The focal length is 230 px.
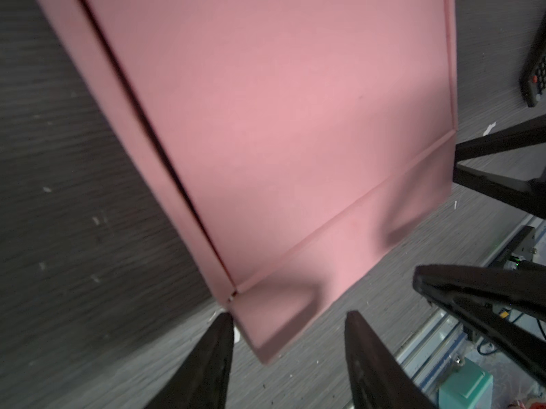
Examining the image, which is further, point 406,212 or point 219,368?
point 406,212

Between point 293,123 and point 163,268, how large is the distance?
8.2 centimetres

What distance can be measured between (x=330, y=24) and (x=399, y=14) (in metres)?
0.039

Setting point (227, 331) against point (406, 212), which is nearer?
point (227, 331)

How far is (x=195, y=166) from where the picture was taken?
6.5cm

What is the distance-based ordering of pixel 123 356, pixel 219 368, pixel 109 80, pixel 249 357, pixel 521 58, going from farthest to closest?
pixel 521 58, pixel 249 357, pixel 123 356, pixel 219 368, pixel 109 80

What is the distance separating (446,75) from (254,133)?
11.3 cm

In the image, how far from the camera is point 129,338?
0.106 meters

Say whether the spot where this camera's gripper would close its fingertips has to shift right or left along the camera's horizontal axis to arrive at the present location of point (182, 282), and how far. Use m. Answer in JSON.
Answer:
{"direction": "left", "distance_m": 0.047}

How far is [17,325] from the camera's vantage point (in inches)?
3.50

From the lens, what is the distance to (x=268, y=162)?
0.075 metres

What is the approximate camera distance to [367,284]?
17.6cm

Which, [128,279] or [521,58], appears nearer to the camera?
[128,279]

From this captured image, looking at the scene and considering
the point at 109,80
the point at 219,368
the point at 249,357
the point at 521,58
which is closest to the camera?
the point at 109,80

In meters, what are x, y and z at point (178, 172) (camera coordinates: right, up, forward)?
(-0.026, 0.008, 0.064)

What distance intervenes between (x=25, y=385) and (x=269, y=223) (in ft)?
0.349

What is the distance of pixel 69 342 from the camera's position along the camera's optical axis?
0.317 feet

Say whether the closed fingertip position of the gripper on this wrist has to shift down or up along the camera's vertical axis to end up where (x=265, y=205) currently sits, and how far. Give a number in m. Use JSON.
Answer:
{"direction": "up", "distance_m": 0.047}

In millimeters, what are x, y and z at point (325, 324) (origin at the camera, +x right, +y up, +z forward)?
(37, -79, 162)

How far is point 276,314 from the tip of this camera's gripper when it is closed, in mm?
8

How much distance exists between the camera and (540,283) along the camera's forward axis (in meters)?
0.070

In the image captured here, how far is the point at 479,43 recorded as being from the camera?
7.73 inches

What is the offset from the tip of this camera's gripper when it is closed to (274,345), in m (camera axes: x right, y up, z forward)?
(-0.005, -0.007, 0.000)

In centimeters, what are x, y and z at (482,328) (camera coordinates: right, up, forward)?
(8.9, -4.9, 9.4)

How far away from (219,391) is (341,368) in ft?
0.425

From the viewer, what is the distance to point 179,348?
117mm

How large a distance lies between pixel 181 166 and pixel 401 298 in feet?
0.708
